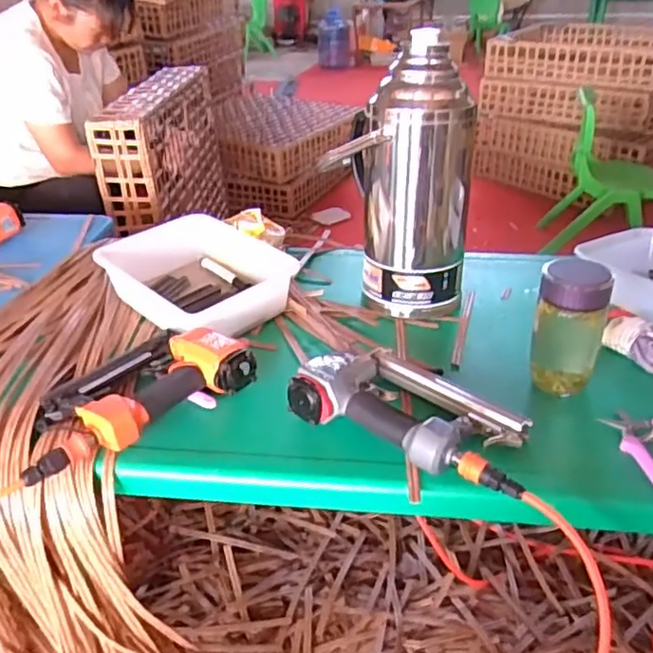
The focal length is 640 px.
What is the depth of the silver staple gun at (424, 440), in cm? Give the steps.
Edge pixels: (287, 388), (524, 489)
Real span: about 29.7 cm
Span in pixels = sqrt((524 - 287)^2 + (489 - 388)^2) = 258 px
Depth = focal length * real span / span in pixels = 640 * 29.7 / 258 = 73.7 cm
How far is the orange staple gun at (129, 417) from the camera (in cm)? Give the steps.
Edge pixels: (20, 479), (255, 356)
Real span: about 31.8 cm
Span in pixels = sqrt((255 - 20)^2 + (479 - 356)^2) = 265 px
Depth = focal length * real span / span in pixels = 640 * 31.8 / 265 = 76.8 cm
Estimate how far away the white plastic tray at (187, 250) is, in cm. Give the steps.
Edge pixels: (110, 242), (268, 320)
Real span: about 27.0 cm
Span in pixels = sqrt((268 - 110)^2 + (320 - 242)^2) = 176 px
Depth = focal length * real span / span in pixels = 640 * 27.0 / 176 = 98.2 cm
